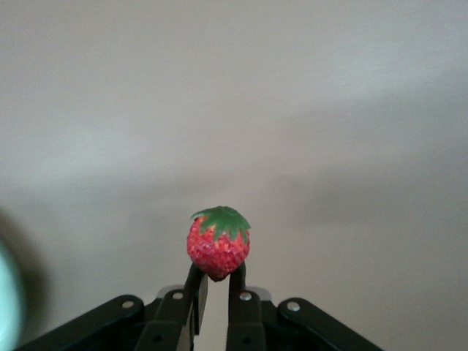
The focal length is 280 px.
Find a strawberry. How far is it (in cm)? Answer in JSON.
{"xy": [218, 239], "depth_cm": 13.2}
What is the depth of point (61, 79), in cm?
24.7
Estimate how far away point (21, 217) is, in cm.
26.9
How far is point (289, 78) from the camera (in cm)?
23.5
